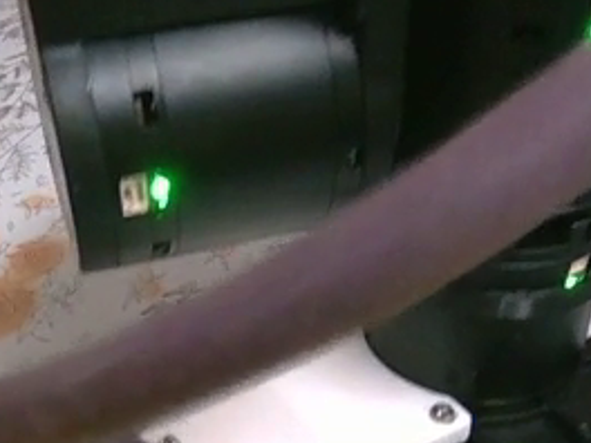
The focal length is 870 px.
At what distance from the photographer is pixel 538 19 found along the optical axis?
152 millimetres

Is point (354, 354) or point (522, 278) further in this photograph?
point (354, 354)

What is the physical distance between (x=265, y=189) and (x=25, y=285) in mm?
318

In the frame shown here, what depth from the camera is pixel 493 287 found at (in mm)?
190

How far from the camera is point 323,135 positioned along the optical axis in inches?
6.02

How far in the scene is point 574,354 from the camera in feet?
0.696

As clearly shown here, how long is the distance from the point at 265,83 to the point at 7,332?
30.7 centimetres

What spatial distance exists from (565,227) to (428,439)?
2.23 inches

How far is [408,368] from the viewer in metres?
0.210

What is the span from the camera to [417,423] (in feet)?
0.661

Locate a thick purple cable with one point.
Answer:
[482, 222]

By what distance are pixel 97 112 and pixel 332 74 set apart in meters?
0.040

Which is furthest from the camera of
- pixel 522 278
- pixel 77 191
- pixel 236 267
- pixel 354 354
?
pixel 236 267

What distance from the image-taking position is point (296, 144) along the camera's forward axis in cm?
15.2

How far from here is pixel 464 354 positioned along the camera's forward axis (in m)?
0.201

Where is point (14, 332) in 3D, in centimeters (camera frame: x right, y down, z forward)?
(-13.6, 5.3, 41.3)

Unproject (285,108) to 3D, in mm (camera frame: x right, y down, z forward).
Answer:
(-2, -18, 149)

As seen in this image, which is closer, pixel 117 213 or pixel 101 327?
pixel 117 213
